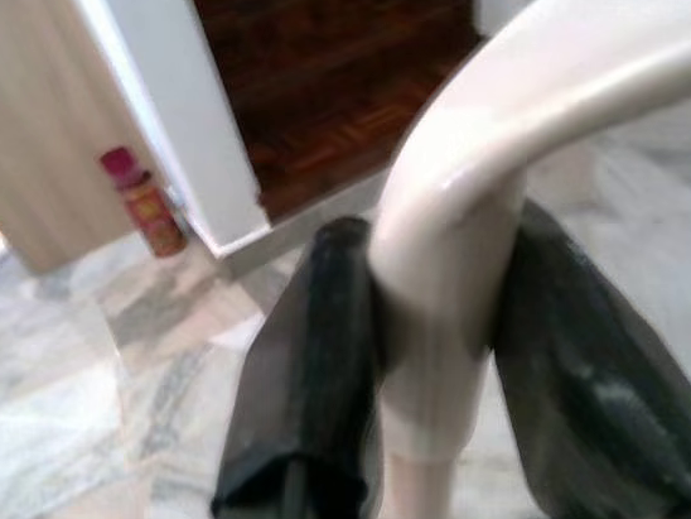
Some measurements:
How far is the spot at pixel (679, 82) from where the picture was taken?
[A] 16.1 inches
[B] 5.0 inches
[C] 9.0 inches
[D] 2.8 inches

D

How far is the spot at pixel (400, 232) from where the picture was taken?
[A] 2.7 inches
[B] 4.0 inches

A

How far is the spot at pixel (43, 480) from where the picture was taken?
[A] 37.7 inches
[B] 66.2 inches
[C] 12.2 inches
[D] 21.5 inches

A

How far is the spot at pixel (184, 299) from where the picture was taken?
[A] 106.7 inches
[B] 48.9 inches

B

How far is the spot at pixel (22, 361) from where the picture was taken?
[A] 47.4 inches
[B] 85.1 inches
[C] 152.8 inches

A

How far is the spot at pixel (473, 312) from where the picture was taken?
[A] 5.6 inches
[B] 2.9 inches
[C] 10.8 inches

B

